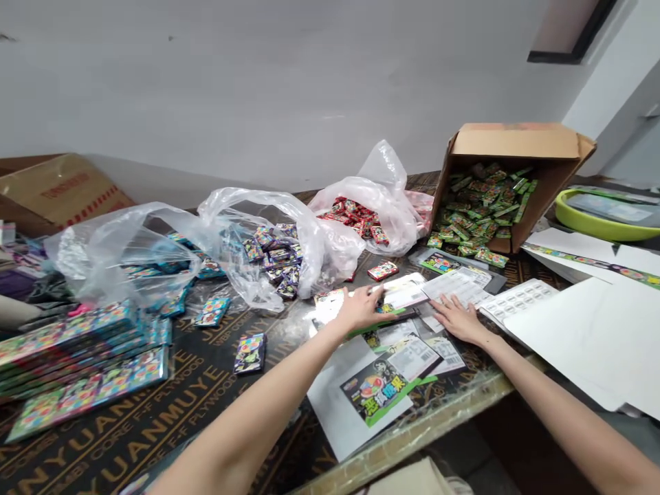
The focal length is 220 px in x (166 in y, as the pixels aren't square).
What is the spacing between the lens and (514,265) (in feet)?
1.85

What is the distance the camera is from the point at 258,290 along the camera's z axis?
0.60 meters

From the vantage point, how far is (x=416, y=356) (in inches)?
15.83

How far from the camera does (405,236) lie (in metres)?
0.61

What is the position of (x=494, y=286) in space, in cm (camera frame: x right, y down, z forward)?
(43.7, 13.9, 50.5)

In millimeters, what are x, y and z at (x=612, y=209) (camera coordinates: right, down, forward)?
(940, -171, 555)

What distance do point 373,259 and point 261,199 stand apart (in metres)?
0.38

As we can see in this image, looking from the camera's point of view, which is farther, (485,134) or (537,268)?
(537,268)

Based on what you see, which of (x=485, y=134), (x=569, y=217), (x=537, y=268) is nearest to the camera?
(x=485, y=134)

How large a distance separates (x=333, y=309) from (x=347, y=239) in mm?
235

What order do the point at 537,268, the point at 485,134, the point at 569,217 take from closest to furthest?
the point at 485,134 → the point at 537,268 → the point at 569,217

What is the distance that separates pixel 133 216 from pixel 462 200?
942mm

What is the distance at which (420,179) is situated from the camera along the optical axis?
3.885 ft

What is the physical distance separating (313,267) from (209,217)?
0.29 m

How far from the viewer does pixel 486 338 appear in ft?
1.15

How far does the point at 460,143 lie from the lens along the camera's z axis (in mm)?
482

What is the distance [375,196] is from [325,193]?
0.683 ft

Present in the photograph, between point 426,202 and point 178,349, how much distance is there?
85.1cm

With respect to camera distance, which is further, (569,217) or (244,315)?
(569,217)

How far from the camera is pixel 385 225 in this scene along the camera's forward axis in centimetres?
63.0

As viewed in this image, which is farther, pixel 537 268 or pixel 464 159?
pixel 464 159

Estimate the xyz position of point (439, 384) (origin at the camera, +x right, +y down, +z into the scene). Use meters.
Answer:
(0.197, 0.330, 0.362)

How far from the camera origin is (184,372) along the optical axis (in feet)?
1.56
